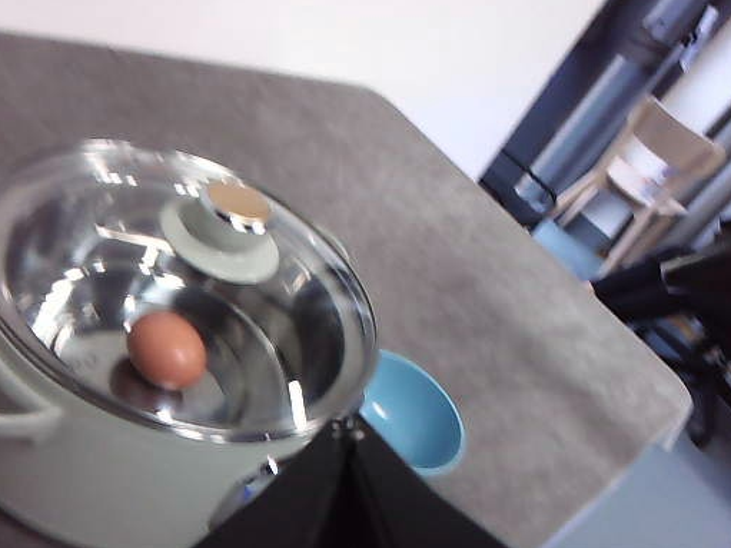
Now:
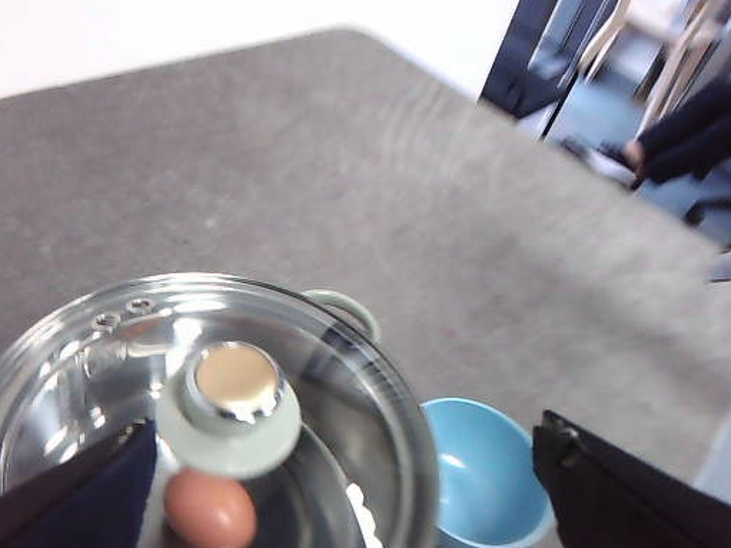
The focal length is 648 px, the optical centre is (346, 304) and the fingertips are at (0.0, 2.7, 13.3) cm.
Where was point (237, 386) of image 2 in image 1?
[236, 207]
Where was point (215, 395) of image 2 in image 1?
[218, 205]
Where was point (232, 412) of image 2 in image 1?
[229, 218]
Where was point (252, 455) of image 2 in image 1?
[233, 268]
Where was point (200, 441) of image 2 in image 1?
[194, 244]
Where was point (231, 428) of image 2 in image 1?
[222, 236]
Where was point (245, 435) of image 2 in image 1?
[229, 253]
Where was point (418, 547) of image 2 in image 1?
[351, 398]
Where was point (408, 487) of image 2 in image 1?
[349, 363]
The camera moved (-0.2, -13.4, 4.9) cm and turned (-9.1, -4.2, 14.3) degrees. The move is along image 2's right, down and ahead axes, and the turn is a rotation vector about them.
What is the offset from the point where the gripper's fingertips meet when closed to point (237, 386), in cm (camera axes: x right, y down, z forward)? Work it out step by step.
In image 1: (236, 207)
Lens distortion: small
Corrected for the turn = (236, 207) rotated by (9.1, 4.2, -14.3) degrees = (247, 127)
Shift in y = 127 - 386 = -259 px
Pixels from centre = 127 - 304 = -177 px
Depth = (focal length × move down - pixels from centre × move ahead) / shift = (648 × (-13.4) - (-177) × 4.9) / (-259) = (-8683.2 - (-867.3)) / (-259) = -7815.9 / (-259) = 30.2 cm
Right of the camera = (x - centre x) × depth / focal length = (237 - 346) × 30.2 / 648 = -5.1 cm
Down from the camera = (y - centre y) × depth / focal length = (386 - 304) × 30.2 / 648 = 3.8 cm
Offset = (right, down, depth) - fingertips = (-5.1, 3.8, 30.2) - (0.0, 2.7, 13.3) = (-5.1, 1.1, 16.9) cm
Between the fingers? no
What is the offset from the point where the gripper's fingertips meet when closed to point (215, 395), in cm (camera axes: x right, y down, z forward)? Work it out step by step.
In image 1: (218, 205)
Lens distortion: small
Corrected for the turn = (218, 205) rotated by (9.1, 4.2, -14.3) degrees = (229, 129)
Shift in y = 129 - 395 = -266 px
Pixels from centre = 129 - 304 = -175 px
Depth = (focal length × move down - pixels from centre × move ahead) / shift = (648 × (-13.4) - (-175) × 4.9) / (-266) = (-8683.2 - (-857.5)) / (-266) = -7825.7 / (-266) = 29.4 cm
Right of the camera = (x - centre x) × depth / focal length = (215 - 346) × 29.4 / 648 = -5.9 cm
Down from the camera = (y - centre y) × depth / focal length = (395 - 304) × 29.4 / 648 = 4.1 cm
Offset = (right, down, depth) - fingertips = (-5.9, 4.1, 29.4) - (0.0, 2.7, 13.3) = (-5.9, 1.4, 16.1) cm
Between the fingers? no
